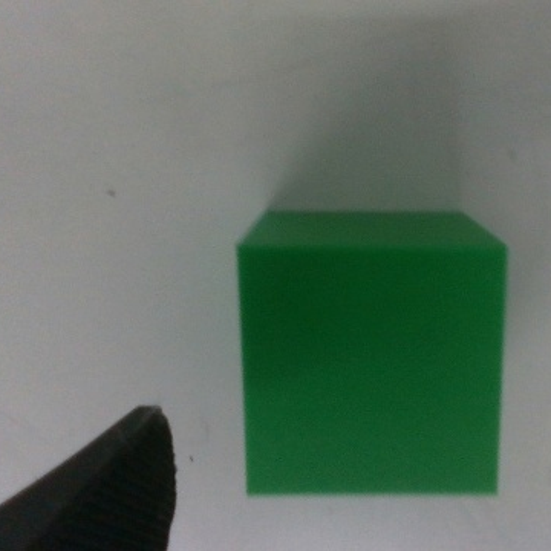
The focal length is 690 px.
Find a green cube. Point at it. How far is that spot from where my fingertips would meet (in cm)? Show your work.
Where the fingertips would meet: pixel (386, 458), depth ≈ 11.9 cm
Green cube: pixel (371, 371), depth ≈ 14.1 cm
Forward = object depth - fingertip depth = 14.1 - 11.9 = 2.2 cm
Right of the fingertips ≈ -0.2 cm
Down from the fingertips ≈ -1.2 cm
Distance = sqrt(forward^2 + right^2 + down^2) = sqrt(2.2^2 + (-0.2)^2 + (-1.2)^2) = 2.5 cm
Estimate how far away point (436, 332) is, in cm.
13.9
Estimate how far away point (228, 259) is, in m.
0.168
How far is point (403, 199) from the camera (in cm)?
16.4
